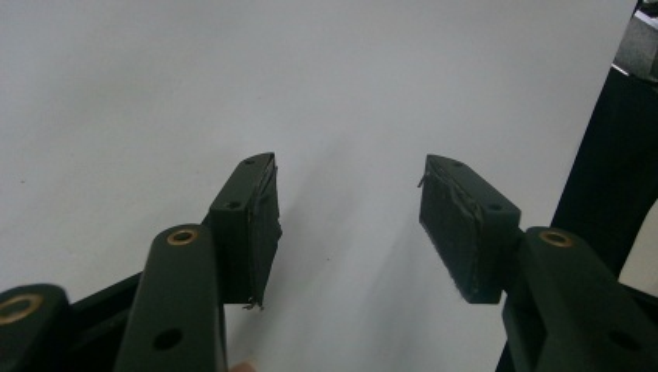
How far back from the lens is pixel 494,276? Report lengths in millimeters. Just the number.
78
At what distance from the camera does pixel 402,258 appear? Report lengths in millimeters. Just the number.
140
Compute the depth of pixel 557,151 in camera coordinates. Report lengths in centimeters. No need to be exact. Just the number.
17
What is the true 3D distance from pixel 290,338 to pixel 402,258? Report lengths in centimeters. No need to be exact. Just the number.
5
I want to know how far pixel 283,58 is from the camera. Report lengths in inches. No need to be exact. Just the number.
6
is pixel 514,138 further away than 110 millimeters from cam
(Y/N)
Y.
